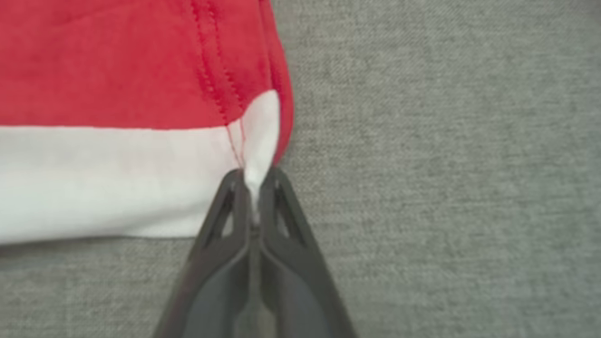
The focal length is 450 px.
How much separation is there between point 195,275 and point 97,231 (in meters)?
0.037

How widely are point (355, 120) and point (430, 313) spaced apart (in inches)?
1.83

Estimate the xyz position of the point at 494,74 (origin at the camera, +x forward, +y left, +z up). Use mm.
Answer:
(122, -50, 24)

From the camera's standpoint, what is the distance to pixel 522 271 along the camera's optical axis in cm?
10.1

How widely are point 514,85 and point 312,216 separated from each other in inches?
2.49

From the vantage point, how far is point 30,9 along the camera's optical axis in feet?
0.378

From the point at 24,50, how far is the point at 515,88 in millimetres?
129

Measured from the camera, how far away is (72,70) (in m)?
0.110

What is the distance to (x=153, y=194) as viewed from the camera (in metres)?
0.098

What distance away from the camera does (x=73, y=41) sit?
11.3 cm

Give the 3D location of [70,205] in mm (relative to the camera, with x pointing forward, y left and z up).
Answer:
(95, 52, -8)

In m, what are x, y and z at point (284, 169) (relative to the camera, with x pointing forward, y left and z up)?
(0.106, 0.004, 0.000)

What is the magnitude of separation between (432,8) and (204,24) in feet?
0.214

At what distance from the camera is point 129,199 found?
97 mm

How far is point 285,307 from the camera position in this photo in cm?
7.1

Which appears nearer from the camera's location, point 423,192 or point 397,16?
point 423,192

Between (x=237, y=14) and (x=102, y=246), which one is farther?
(x=237, y=14)

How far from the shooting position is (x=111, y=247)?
0.096m

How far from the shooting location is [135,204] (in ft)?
0.317
